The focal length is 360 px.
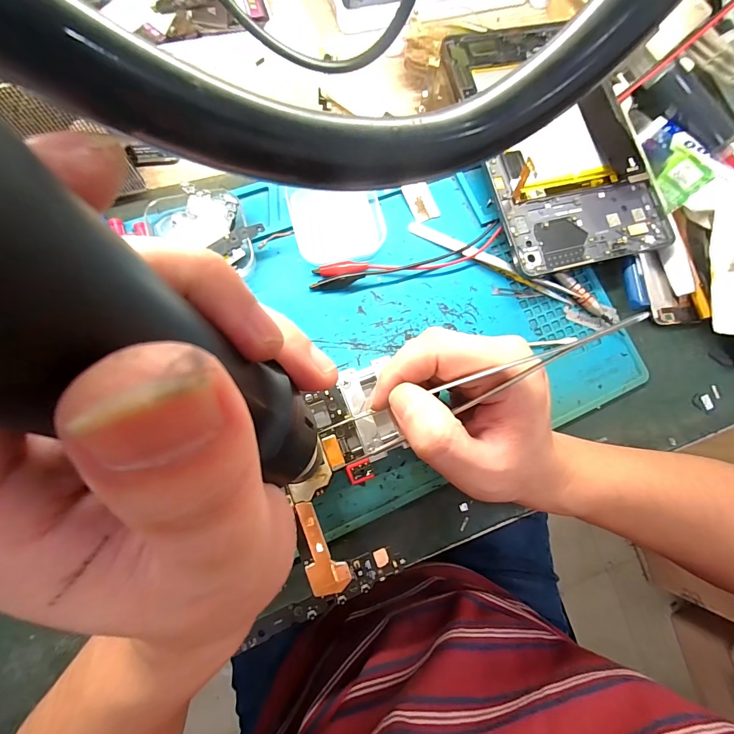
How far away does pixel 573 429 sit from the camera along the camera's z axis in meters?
0.262

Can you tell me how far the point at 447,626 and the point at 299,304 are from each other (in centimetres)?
26.9

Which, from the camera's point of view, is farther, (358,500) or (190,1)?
(190,1)

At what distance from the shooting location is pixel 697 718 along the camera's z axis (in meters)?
0.192

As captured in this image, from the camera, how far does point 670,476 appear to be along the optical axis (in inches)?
8.37

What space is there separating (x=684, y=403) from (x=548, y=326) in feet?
0.394

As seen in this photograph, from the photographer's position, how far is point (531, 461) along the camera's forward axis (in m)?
0.171

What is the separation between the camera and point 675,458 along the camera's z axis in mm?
227

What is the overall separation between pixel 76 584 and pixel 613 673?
12.23 inches

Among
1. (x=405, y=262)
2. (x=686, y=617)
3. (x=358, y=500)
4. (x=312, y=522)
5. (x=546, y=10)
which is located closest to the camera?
(x=312, y=522)

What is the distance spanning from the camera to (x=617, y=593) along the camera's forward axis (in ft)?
3.226

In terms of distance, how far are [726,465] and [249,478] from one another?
0.303 meters

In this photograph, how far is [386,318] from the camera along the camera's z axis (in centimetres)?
26.0

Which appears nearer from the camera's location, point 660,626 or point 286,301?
point 286,301

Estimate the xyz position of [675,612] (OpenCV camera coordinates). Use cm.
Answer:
(83.2, 66.3, 97.4)

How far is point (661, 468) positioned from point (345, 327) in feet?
0.705

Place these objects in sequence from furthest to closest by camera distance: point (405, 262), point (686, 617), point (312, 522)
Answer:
point (686, 617) > point (405, 262) > point (312, 522)

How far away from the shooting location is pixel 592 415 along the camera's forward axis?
266 mm

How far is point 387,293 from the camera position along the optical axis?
0.863 ft

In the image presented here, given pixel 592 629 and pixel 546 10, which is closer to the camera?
pixel 546 10

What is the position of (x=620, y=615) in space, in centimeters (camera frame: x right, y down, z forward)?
(68.2, 66.9, 97.3)

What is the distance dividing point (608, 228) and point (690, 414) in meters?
0.153

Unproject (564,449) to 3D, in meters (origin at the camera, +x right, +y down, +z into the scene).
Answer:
(0.113, 0.047, 0.207)
